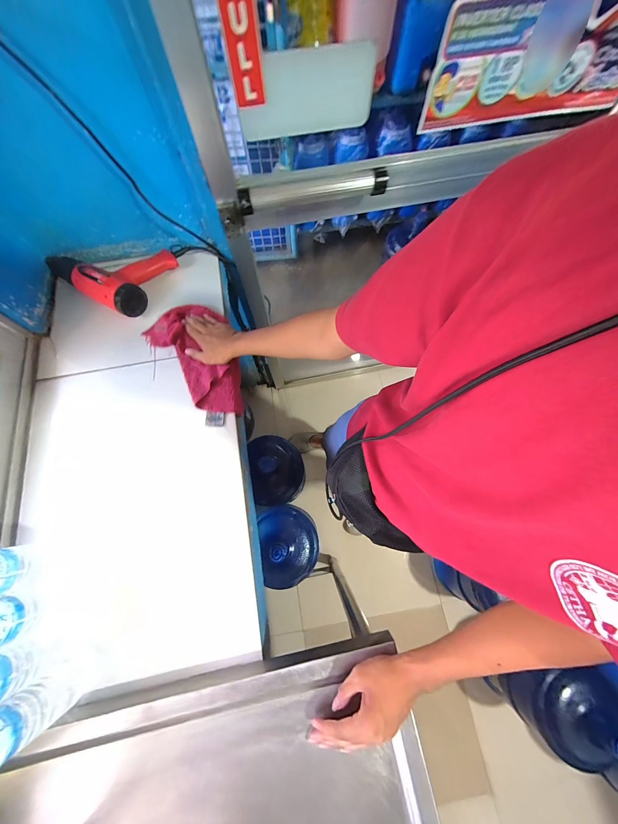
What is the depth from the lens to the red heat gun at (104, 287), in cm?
64.2
